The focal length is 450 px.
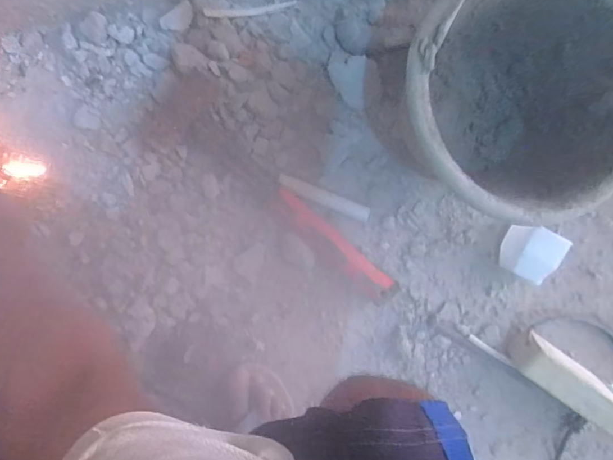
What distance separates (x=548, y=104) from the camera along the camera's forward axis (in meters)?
0.546

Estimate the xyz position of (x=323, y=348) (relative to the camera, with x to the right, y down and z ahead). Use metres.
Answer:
(0.021, 0.155, 0.596)

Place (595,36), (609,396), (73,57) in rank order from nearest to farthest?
1. (595,36)
2. (73,57)
3. (609,396)

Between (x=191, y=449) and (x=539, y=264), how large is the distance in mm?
504

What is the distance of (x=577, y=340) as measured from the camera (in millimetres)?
640

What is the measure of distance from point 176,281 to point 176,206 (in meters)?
0.094

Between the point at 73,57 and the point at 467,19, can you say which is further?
the point at 73,57

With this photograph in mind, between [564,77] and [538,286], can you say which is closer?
[564,77]

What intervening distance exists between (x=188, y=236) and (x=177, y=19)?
0.894 feet

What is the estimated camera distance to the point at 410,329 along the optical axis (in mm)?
606

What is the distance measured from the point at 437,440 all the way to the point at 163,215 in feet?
1.414

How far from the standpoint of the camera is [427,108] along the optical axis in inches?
16.32

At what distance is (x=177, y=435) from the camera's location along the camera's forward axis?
0.227 m

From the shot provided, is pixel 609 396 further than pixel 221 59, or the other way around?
pixel 609 396

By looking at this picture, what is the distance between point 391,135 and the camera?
1.921ft

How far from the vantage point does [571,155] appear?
0.500m

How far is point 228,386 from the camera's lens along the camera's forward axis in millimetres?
577

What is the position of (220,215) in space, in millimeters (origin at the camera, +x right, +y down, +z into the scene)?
(-111, -19, 570)

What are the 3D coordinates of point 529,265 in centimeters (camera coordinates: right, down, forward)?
(27.9, 4.4, 57.9)

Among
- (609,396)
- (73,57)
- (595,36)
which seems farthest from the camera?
(609,396)

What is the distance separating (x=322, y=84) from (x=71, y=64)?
319mm

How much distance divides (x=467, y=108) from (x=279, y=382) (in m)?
0.433

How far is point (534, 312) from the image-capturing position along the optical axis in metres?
0.627
